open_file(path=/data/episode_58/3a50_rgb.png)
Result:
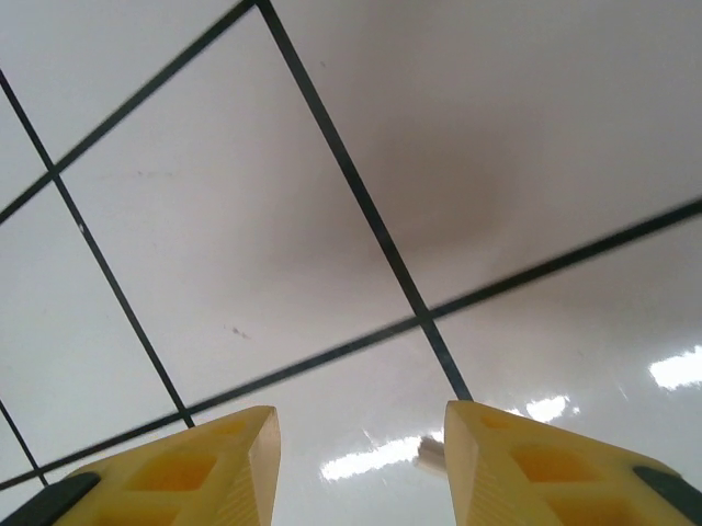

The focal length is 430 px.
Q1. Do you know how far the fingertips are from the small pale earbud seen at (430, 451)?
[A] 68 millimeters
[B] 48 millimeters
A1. B

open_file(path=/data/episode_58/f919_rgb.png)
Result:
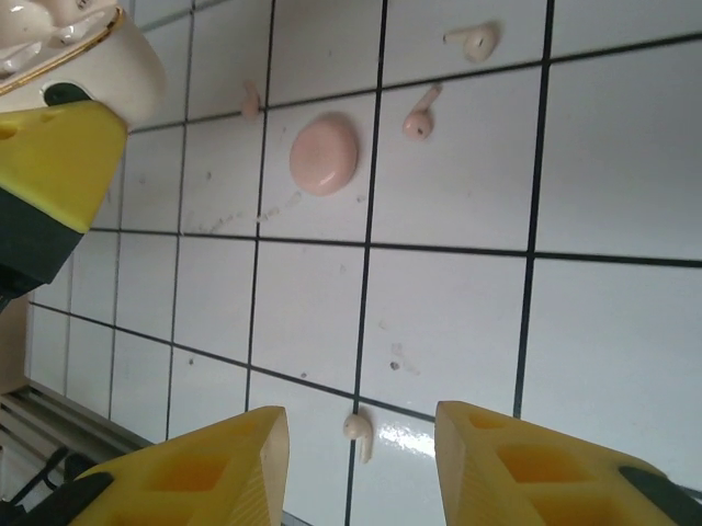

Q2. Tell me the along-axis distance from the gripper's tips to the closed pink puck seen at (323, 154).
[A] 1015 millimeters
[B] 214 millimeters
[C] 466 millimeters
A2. B

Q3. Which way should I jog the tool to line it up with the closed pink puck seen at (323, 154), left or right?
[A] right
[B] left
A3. B

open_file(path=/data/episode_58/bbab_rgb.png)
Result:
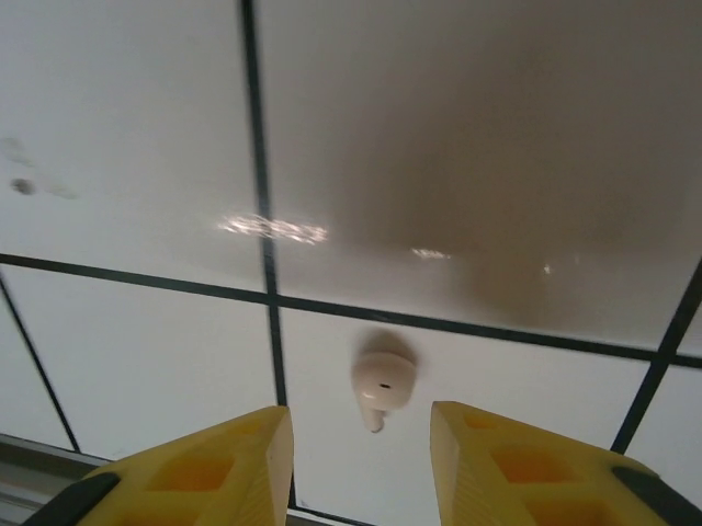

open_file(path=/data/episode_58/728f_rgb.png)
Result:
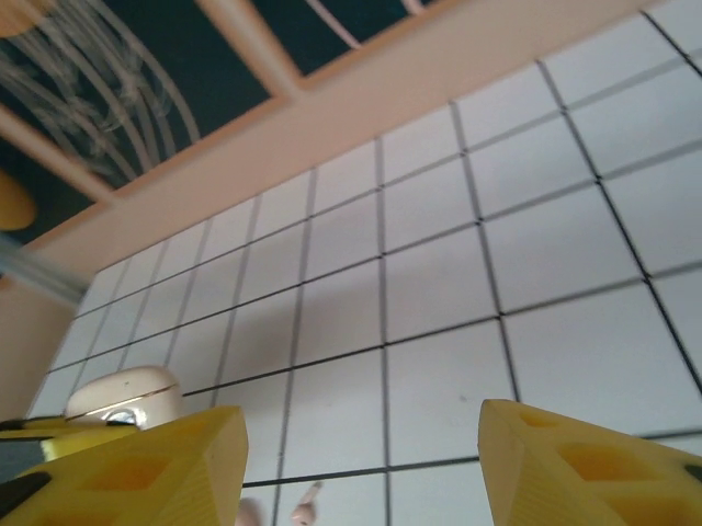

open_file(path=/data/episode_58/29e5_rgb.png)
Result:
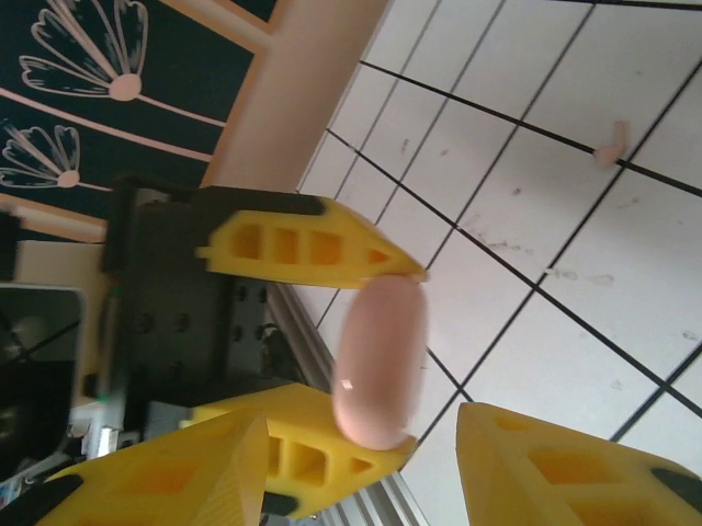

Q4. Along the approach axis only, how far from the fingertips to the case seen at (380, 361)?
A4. 17 millimeters

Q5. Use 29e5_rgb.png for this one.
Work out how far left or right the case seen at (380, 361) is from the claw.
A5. right by 5 millimeters

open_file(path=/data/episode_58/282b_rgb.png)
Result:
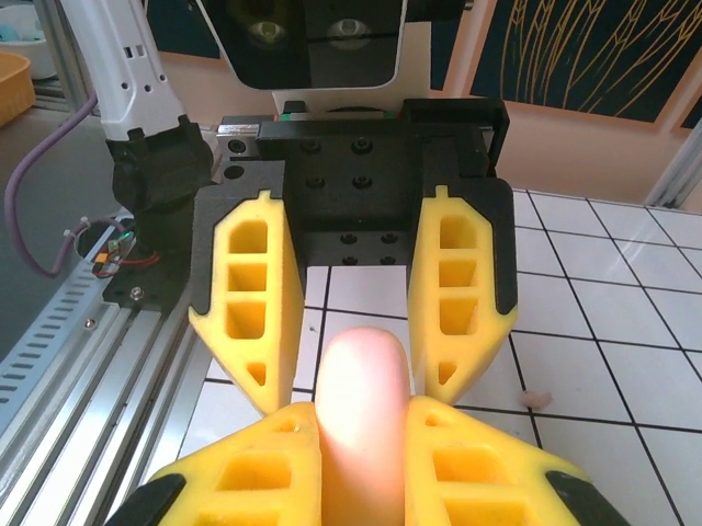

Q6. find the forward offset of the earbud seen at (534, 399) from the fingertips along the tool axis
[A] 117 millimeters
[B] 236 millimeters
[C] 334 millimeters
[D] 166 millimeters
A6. B

